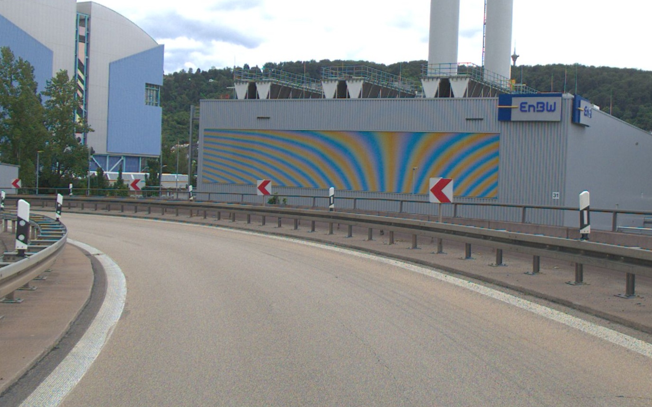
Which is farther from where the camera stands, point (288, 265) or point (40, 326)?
point (288, 265)

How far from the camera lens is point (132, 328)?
8945 millimetres

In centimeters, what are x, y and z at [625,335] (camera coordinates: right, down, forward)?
(298, 125, 750)

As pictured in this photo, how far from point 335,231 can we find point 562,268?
11365 mm

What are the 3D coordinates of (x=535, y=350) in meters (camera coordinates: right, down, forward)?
(1.93, 1.29, 6.98)

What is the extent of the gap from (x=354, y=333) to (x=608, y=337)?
8.45 ft

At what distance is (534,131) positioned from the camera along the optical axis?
5883 centimetres

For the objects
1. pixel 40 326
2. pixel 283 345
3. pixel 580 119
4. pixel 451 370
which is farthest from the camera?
pixel 580 119

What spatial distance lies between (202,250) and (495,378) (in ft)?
46.4

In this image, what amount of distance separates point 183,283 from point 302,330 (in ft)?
16.4

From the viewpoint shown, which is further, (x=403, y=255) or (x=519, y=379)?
(x=403, y=255)

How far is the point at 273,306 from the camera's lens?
33.6 ft

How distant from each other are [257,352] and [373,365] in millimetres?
1221

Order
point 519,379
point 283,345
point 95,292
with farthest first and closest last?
point 95,292 > point 283,345 > point 519,379

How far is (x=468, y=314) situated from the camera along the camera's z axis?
9082 mm

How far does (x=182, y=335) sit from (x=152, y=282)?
5119mm

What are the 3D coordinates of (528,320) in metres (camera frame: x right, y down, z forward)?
(2.26, 1.25, 8.47)

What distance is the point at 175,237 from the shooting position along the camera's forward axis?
24.7m

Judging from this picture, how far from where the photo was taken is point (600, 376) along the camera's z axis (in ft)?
19.7

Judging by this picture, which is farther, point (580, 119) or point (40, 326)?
point (580, 119)

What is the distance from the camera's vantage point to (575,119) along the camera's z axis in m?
57.5

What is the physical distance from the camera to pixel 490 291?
10828 mm

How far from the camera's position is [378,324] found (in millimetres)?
8624
